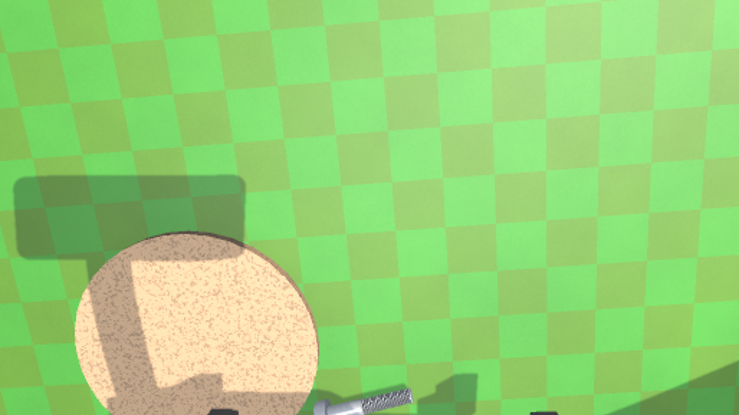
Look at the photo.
Depth reading at point column 660, row 22?
A: 16 cm B: 66 cm C: 32 cm
A
what's the real distance the coaster at column 196, row 338 to the bolt at column 357, row 407
A: 12 cm B: 7 cm
B
Calculate the distance from point column 598, row 73 to point column 275, row 10.
A: 8 cm B: 16 cm C: 11 cm
C
How far are point column 117, row 184 and point column 660, row 22 from each other?
A: 19 cm B: 9 cm C: 13 cm
A
